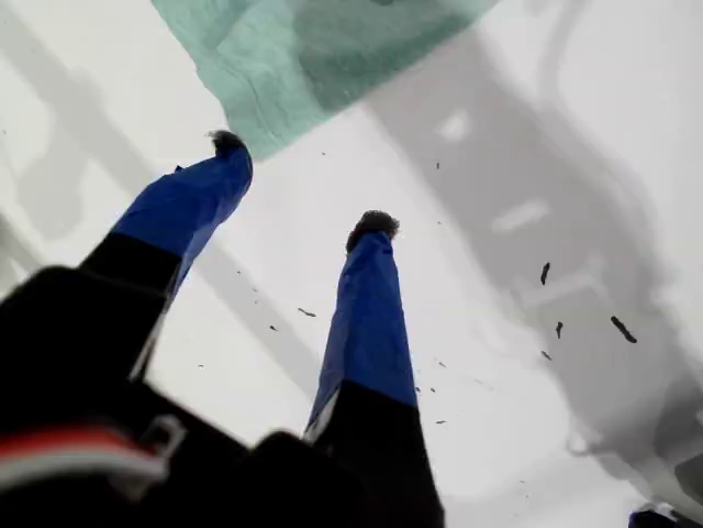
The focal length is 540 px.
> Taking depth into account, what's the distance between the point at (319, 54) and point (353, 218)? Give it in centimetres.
Straight line: 7.6 cm.
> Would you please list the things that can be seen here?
There are two gripper fingers wrapped in blue, a green cloth, small dark bits and a white surface with shadows on it.
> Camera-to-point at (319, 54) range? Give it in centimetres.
22.3 cm from the camera.
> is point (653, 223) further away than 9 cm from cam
yep
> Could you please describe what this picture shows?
A black gripper with blue-wrapped fingers is held over a white surface scattered with small dark bits, with a piece of green cloth lying near the top.
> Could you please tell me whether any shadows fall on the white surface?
Yes, grey shadows fall across the white surface.
